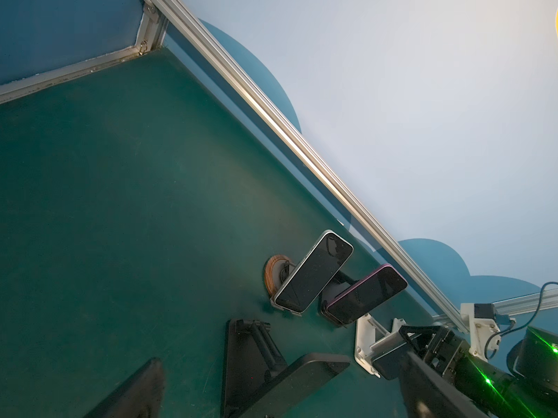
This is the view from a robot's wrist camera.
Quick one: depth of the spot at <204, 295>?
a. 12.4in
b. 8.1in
a
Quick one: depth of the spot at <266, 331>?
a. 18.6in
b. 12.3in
b
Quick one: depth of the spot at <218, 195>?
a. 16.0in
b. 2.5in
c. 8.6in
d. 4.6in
a
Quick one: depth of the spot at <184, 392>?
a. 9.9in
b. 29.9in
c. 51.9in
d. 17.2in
a
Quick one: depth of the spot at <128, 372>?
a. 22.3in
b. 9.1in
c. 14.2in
b
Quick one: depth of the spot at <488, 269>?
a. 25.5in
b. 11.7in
a
